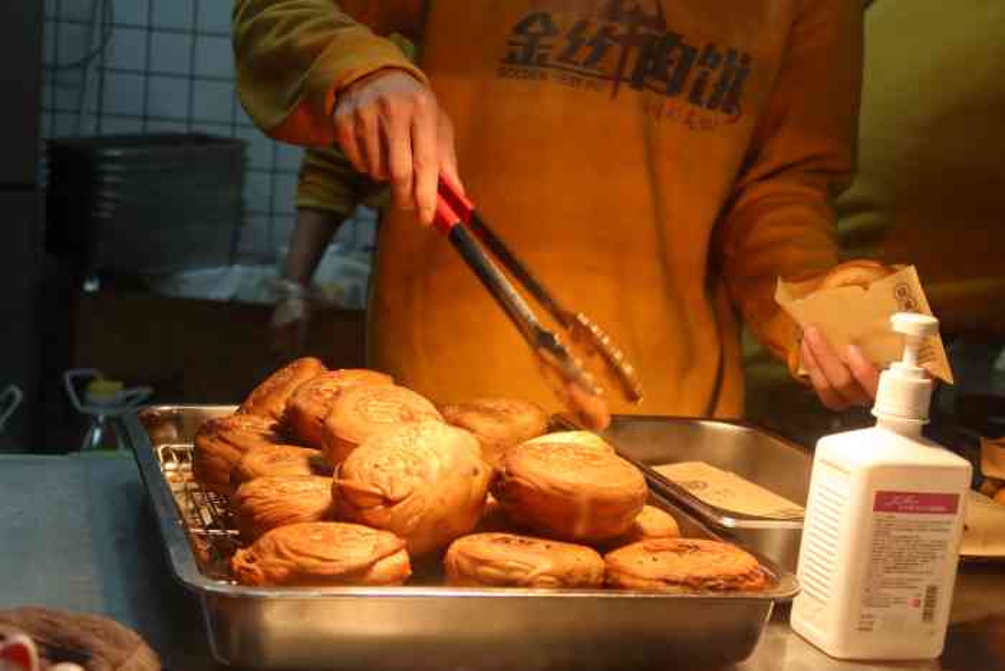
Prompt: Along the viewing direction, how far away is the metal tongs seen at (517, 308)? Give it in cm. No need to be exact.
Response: Depth: 147 centimeters.

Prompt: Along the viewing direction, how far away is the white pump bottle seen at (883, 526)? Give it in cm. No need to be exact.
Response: Depth: 129 centimeters.

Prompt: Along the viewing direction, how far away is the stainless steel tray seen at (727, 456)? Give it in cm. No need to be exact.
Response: Depth: 168 centimeters.

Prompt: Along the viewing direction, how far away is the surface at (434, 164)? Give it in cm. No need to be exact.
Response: Depth: 156 centimeters.

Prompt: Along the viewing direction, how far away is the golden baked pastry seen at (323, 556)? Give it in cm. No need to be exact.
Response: Depth: 124 centimeters.

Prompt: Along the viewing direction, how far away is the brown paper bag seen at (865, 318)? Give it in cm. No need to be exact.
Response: Depth: 157 centimeters.

